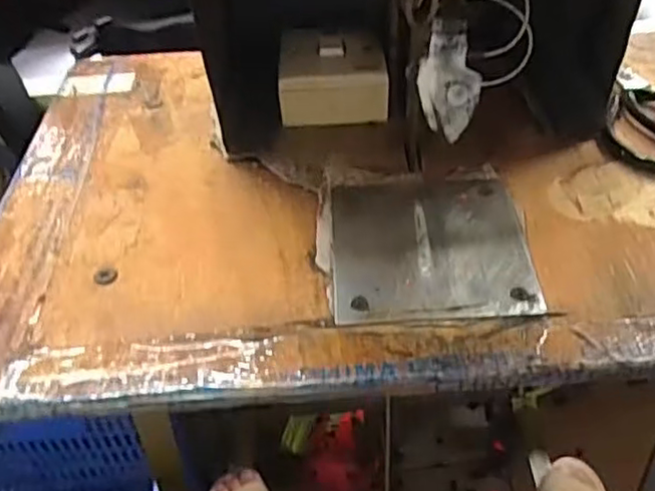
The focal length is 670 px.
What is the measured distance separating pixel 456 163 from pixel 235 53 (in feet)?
0.706

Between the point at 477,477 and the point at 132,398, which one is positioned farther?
the point at 477,477

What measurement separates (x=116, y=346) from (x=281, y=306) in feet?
0.319

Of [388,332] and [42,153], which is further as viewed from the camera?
[42,153]

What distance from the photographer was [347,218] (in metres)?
0.464

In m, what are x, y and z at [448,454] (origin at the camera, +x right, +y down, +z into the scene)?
(0.209, 0.360, 1.147)

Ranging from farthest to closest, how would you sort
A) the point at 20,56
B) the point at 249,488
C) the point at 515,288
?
the point at 249,488 > the point at 20,56 > the point at 515,288

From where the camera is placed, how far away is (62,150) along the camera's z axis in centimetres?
54.8

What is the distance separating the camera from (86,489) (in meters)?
1.119

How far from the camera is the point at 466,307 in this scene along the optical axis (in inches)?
15.66

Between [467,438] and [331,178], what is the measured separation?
0.792 metres

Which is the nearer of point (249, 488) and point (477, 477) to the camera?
point (249, 488)

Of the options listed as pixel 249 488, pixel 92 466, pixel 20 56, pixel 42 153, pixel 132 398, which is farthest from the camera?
pixel 92 466

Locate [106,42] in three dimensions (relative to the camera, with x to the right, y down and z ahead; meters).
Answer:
(-0.219, -0.202, 0.679)

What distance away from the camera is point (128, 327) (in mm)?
406

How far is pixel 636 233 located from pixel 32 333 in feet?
1.270

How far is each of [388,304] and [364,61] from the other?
0.766 feet

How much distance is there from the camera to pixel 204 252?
45.0 centimetres

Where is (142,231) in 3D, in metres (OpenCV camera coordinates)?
(-0.127, -0.009, 0.470)

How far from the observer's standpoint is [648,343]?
371mm

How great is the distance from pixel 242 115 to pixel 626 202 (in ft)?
0.992

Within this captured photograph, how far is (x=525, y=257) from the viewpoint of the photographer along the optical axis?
42.8 cm

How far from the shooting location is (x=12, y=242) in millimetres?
468
